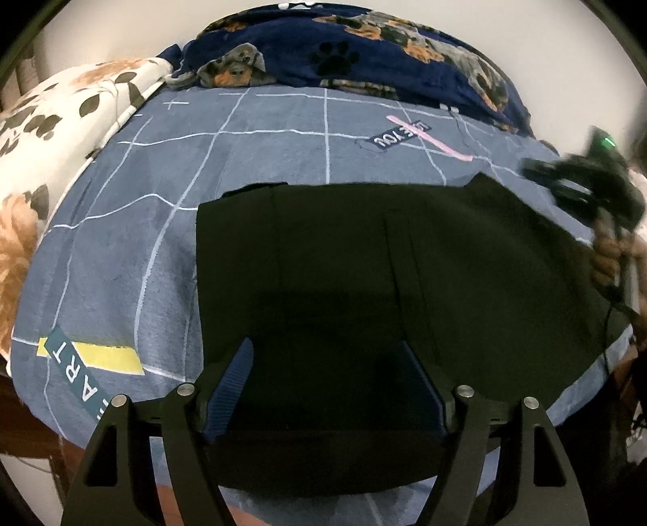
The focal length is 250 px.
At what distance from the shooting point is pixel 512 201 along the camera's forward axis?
21.7 cm

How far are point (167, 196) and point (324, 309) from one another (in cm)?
16.4

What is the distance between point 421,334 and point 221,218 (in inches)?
5.26

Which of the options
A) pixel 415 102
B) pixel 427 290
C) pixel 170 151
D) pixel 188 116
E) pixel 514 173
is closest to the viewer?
pixel 427 290

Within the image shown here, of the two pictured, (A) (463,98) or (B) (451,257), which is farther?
(A) (463,98)

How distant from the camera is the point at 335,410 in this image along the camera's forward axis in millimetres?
109

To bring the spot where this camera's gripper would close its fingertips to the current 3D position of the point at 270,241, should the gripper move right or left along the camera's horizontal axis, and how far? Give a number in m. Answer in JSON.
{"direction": "left", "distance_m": 0.029}

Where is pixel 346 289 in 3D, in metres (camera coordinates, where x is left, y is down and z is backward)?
(-0.012, 0.009, -0.133)

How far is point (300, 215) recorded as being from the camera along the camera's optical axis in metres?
0.14

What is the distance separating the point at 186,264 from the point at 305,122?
226 millimetres

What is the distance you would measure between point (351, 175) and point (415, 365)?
18.8cm

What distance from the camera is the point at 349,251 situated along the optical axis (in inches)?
5.57

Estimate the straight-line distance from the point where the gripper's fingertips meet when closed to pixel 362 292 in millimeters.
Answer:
33

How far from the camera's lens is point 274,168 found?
0.22 m

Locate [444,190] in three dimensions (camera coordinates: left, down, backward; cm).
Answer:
(-11.0, -7.6, -20.1)

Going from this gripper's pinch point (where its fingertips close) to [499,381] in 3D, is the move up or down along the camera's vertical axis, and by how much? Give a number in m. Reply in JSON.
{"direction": "down", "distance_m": 0.037}

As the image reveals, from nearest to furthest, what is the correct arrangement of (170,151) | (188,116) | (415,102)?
(170,151)
(188,116)
(415,102)

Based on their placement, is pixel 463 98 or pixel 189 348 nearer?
pixel 189 348

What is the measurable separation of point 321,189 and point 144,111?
389mm

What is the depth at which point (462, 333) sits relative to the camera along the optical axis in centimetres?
13.7

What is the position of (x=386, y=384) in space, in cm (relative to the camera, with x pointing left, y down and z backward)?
(-3.2, 5.7, -11.7)

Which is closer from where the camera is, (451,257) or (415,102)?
(451,257)

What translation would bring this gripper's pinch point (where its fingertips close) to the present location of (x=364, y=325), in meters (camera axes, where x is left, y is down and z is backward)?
(-0.022, -0.007, 0.001)

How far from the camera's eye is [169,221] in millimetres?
157

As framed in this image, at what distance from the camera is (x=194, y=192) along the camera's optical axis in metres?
0.19

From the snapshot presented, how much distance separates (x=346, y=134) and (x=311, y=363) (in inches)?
10.04

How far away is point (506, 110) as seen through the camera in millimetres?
366
